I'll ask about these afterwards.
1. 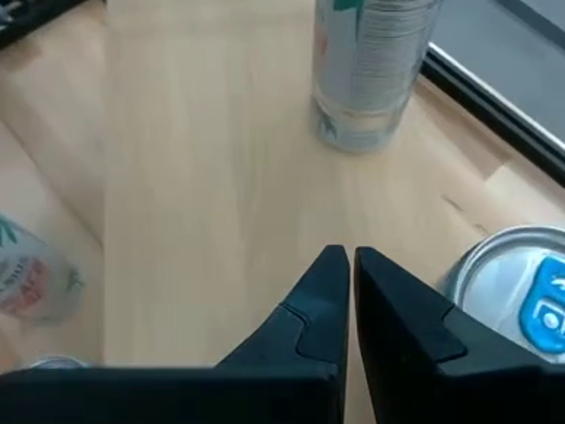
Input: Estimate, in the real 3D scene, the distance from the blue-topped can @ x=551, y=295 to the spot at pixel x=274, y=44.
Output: about 10.2 inches
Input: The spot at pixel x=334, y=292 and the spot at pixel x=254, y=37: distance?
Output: about 11.2 inches
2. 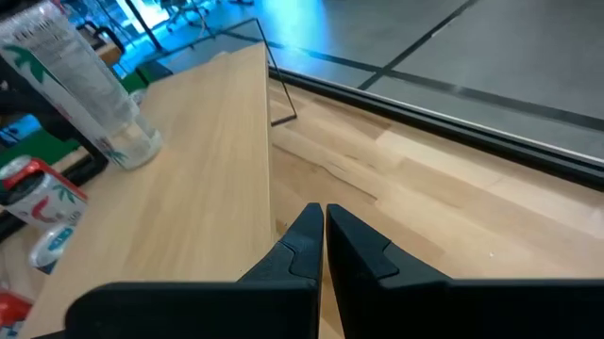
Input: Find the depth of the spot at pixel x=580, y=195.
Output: about 11.7 inches
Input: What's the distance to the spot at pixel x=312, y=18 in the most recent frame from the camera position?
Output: about 107.6 inches
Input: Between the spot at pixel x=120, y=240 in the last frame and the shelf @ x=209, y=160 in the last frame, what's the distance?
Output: about 3.6 inches
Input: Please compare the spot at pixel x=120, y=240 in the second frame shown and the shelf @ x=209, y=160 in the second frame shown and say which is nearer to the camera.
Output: the spot at pixel x=120, y=240 in the second frame shown
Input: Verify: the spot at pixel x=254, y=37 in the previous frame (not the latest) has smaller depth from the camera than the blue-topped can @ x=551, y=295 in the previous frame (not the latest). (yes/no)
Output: no
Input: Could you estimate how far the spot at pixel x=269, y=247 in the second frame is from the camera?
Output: about 7.6 inches
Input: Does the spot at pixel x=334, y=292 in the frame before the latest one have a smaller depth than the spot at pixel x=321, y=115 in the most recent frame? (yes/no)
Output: yes
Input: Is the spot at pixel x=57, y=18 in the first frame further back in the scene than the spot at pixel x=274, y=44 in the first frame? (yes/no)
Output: yes
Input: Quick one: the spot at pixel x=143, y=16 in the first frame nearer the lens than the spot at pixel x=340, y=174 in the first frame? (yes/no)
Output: no
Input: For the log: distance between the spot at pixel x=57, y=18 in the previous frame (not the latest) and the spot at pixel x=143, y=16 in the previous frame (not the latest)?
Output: about 10.2 inches
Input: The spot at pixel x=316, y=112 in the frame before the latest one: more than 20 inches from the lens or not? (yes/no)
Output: no
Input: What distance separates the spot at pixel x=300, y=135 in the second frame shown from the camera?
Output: about 18.8 inches
